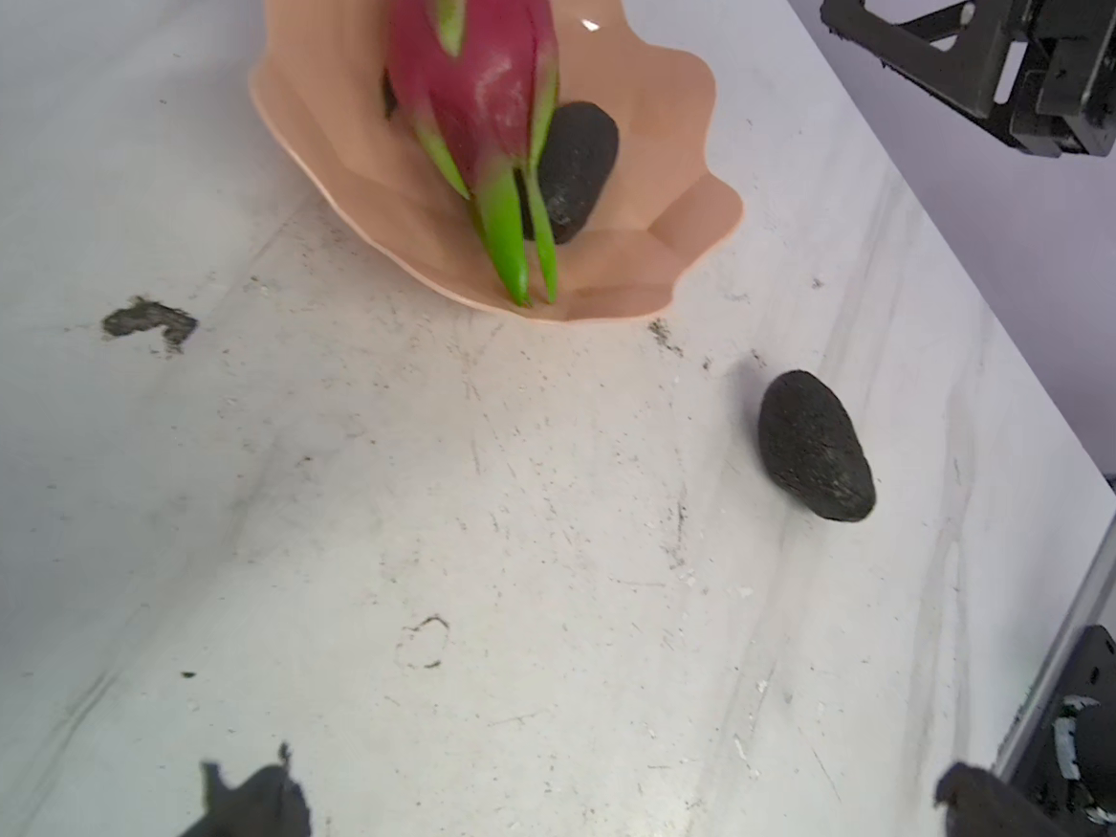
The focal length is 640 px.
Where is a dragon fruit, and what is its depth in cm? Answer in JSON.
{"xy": [470, 67], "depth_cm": 28.5}
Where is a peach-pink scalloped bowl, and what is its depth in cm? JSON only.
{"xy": [667, 210], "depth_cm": 38.1}
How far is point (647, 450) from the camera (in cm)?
36.0
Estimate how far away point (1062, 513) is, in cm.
52.9
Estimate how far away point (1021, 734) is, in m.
0.426
